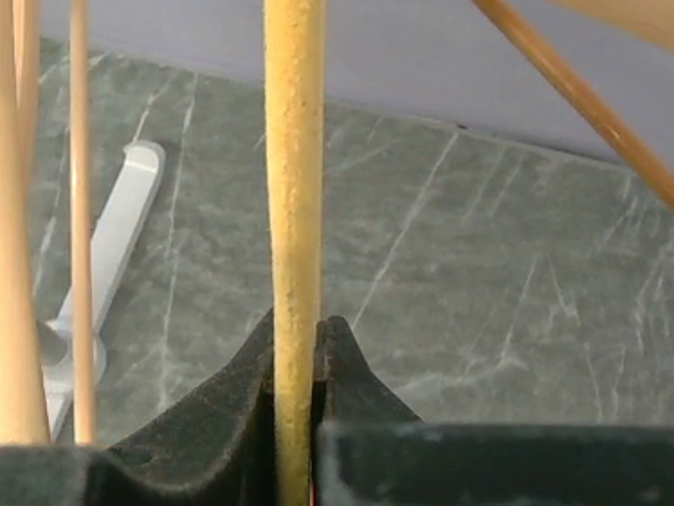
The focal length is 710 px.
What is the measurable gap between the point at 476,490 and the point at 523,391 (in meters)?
0.559

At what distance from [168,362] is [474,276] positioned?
0.259 metres

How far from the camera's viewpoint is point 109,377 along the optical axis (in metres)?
0.544

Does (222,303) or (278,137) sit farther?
(222,303)

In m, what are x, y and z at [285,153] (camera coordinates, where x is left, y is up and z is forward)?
(0.006, 0.012, 0.083)

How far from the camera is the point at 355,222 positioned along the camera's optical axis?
60.5 cm

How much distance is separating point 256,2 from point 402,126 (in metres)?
0.172

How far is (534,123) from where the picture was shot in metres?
0.626

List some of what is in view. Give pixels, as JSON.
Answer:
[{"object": "thin yellow hanger", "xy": [294, 81]}]

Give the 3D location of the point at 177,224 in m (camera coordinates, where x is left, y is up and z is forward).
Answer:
(0.133, 0.024, 0.592)

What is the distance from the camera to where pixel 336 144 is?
62.9 cm

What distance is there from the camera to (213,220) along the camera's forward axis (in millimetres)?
596

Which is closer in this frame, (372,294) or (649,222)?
(372,294)

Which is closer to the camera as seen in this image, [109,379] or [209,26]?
[109,379]

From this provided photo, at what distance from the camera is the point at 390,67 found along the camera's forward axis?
1.961 ft

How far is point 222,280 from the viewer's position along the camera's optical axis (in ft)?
1.898

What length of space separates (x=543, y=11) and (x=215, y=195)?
0.979 ft

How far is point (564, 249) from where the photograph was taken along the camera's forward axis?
61.0cm
